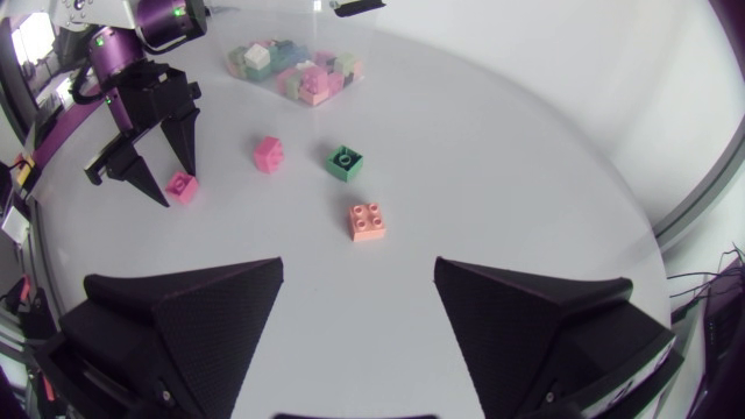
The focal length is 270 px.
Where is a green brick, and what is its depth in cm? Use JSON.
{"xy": [343, 162], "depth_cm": 30.7}
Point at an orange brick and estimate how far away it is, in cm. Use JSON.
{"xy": [368, 221], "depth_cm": 26.0}
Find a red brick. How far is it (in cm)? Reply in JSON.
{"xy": [181, 186], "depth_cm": 26.1}
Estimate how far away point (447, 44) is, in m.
0.57
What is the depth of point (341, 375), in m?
0.19
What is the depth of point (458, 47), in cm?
55.7
